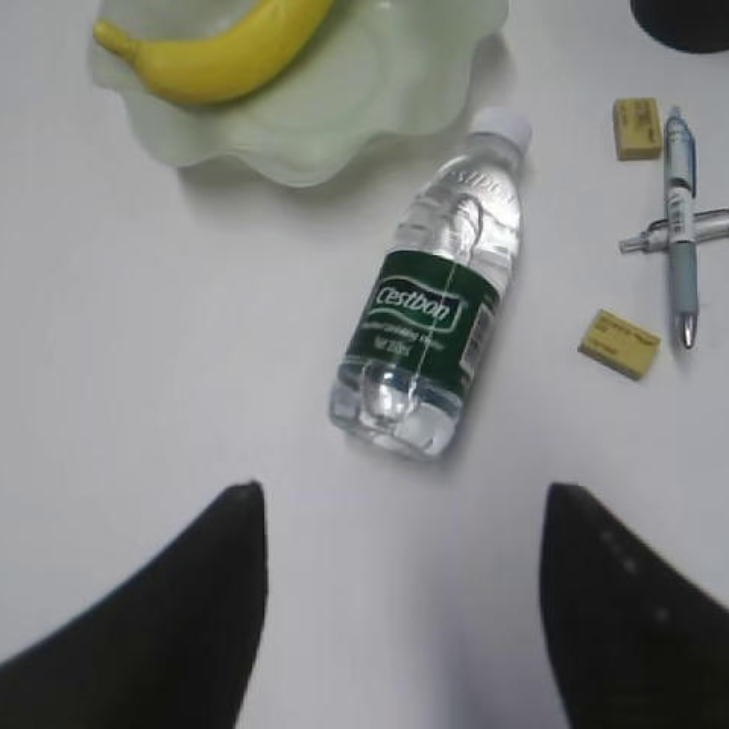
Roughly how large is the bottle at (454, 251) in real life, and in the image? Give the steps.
True size ≈ 17.5 cm
Endpoints: (379, 446), (507, 114)
Size in the image = √((507 − 379)² + (446 − 114)²) = 356 px
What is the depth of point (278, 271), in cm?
39.8
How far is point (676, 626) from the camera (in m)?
0.078
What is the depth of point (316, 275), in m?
0.395
